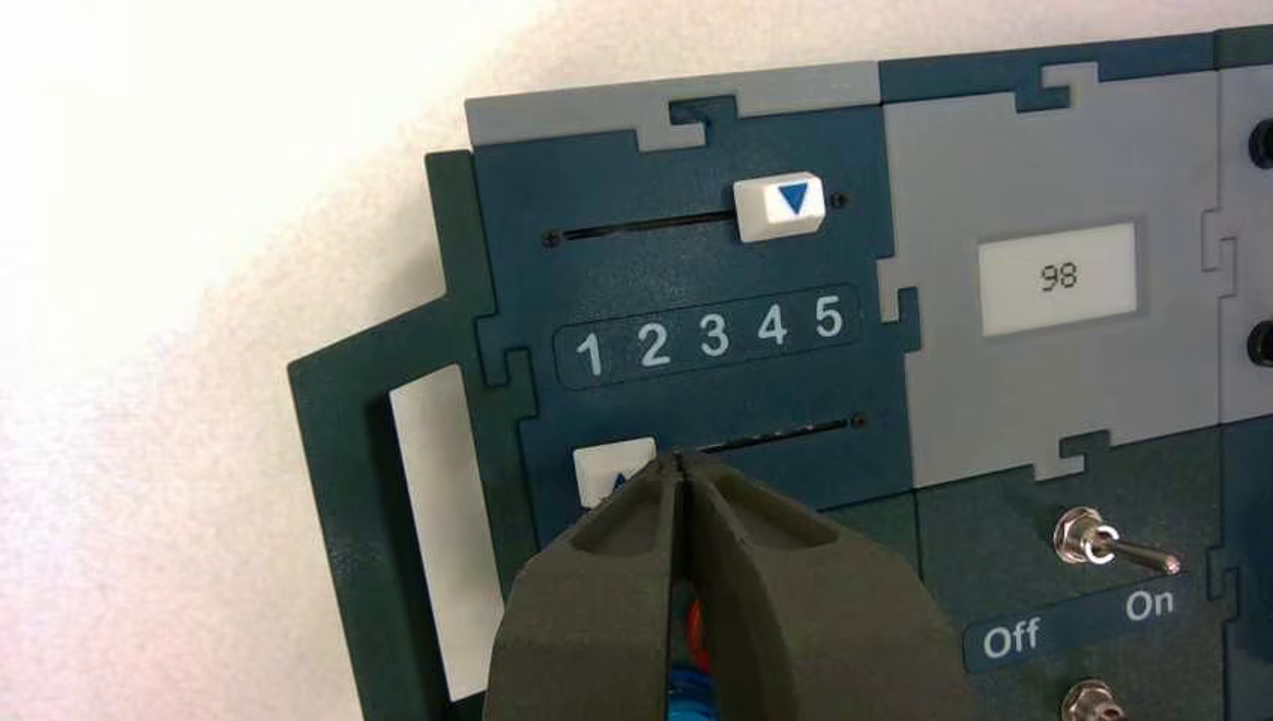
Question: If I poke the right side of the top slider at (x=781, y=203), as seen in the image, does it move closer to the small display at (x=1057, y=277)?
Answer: No

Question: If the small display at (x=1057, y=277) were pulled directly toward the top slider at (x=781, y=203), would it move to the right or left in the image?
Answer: Left

